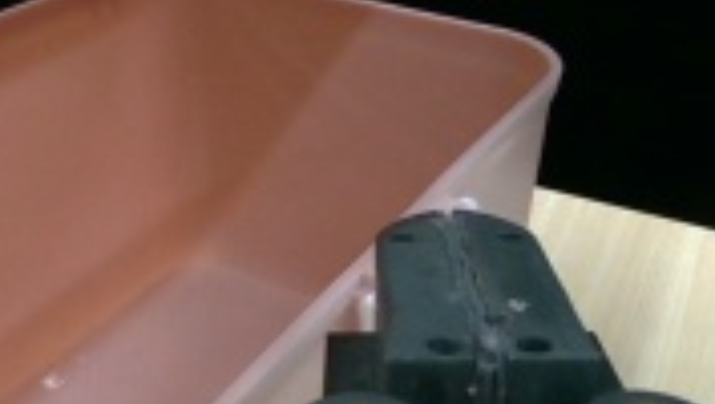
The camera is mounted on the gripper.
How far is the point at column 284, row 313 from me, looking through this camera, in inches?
13.4
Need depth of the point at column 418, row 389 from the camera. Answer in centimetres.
7.6
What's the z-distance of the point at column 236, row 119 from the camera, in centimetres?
32.3
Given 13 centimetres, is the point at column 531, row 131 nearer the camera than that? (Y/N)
N.
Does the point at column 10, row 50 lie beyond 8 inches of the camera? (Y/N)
Y.
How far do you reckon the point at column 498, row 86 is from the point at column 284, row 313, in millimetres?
132
